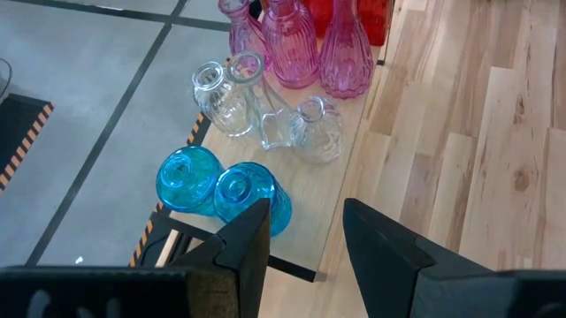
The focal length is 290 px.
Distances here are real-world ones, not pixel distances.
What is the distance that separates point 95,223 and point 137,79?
3.090ft

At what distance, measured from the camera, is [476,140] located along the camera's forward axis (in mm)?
461

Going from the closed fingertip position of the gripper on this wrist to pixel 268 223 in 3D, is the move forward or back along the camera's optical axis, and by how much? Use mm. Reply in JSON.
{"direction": "back", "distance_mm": 17}

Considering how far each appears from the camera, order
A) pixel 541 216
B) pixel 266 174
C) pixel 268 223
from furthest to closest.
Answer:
pixel 541 216
pixel 266 174
pixel 268 223

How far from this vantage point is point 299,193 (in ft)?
1.11

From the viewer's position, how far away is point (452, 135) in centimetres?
47.2

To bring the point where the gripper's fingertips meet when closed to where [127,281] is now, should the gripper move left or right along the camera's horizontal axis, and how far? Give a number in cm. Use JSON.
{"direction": "left", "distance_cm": 3.0}

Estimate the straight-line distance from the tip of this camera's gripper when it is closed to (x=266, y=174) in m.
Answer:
0.15

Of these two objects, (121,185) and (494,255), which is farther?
(121,185)

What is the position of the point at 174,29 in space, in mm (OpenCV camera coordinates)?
(-772, -925, 1989)

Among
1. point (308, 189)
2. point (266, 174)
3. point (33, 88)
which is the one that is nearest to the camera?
point (266, 174)

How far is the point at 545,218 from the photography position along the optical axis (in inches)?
15.81

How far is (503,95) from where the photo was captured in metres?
0.48

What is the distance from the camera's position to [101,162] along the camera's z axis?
5.483 ft

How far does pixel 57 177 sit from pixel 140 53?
3.142 ft

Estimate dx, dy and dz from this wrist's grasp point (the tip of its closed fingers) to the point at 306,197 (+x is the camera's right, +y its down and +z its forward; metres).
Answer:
(0.015, 0.023, 0.225)

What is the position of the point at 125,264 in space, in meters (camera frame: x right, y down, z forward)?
(-0.787, 0.508, 1.397)

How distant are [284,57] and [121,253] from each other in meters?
1.48

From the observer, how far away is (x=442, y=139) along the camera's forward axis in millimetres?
474

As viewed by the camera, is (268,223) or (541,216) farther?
(541,216)

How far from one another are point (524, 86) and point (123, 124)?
6.212 ft

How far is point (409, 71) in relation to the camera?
531mm

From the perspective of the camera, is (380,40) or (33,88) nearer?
(380,40)

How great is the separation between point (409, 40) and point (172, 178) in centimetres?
51.8

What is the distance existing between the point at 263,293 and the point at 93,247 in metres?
1.43

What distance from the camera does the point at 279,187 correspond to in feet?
0.92

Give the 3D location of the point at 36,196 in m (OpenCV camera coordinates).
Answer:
(-1.465, 0.207, 1.671)
